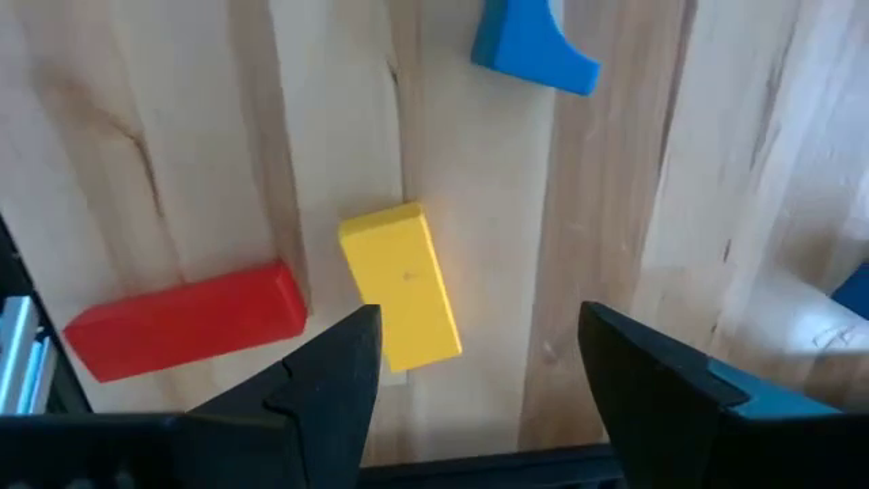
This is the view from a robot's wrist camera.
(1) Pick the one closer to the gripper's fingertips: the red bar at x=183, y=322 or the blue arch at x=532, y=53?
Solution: the blue arch
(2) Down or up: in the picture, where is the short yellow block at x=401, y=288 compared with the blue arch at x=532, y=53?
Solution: down
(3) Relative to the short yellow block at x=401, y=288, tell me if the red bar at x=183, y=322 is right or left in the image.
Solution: left
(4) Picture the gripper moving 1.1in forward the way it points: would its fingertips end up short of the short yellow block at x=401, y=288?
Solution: yes
